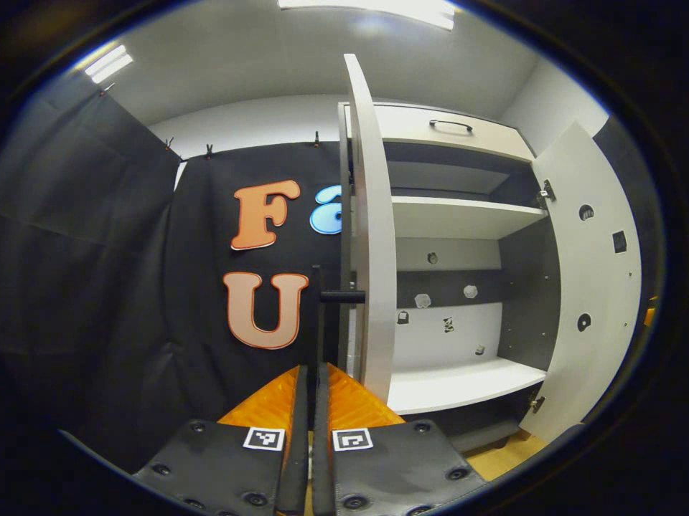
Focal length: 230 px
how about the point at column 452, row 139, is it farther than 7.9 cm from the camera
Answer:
Yes.
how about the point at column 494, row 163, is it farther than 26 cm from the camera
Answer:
No.
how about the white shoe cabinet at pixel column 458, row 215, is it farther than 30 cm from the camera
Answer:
No.
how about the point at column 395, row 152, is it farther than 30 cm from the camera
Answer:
No.
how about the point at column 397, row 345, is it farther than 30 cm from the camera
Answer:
No.
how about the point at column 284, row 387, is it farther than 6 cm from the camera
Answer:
Yes.
